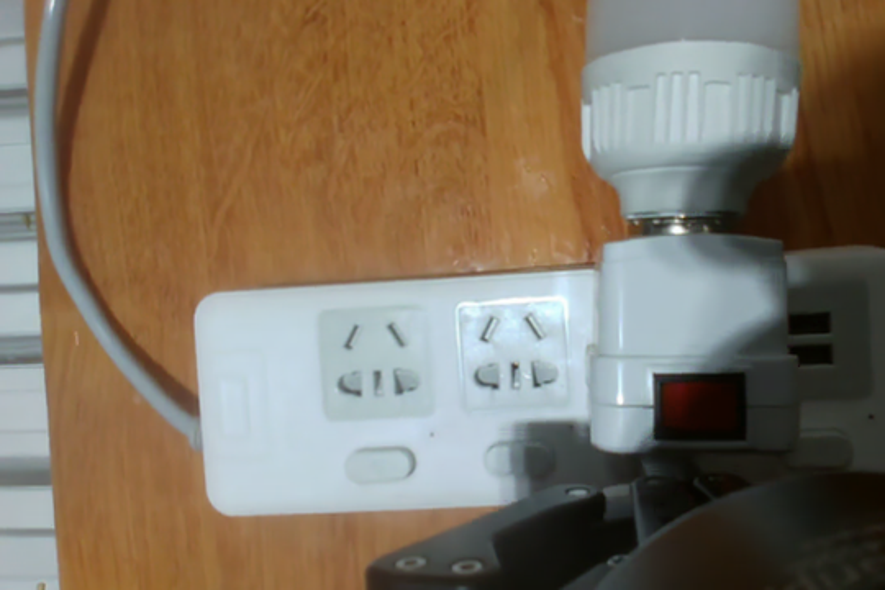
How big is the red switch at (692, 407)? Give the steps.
Physical size ≈ 1.8 cm
Edges: (656, 407), (744, 407)
Apparent size = 744 − 656 = 88 px
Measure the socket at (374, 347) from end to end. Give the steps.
Physical size ≈ 3.3 cm
Edges: (372, 309), (379, 417)
Apparent size = √((379 − 372)² + (417 − 309)²) = 108 px
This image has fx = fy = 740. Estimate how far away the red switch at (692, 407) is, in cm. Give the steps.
Distance = focal length × physical size / apparent size = 740 × 1.8 / 88 = 15.1 cm
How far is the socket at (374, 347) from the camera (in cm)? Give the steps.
Distance = focal length × physical size / apparent size = 740 × 3.3 / 108 = 22.6 cm
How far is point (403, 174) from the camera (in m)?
0.254
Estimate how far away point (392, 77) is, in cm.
25.4
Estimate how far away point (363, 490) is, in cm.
22.5
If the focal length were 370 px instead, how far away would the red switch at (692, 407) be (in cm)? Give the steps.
Distance = focal length × physical size / apparent size = 370 × 1.8 / 88 = 7.6 cm
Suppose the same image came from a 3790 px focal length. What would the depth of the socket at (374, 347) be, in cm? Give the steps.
Distance = focal length × physical size / apparent size = 3790 × 3.3 / 108 = 115.8 cm
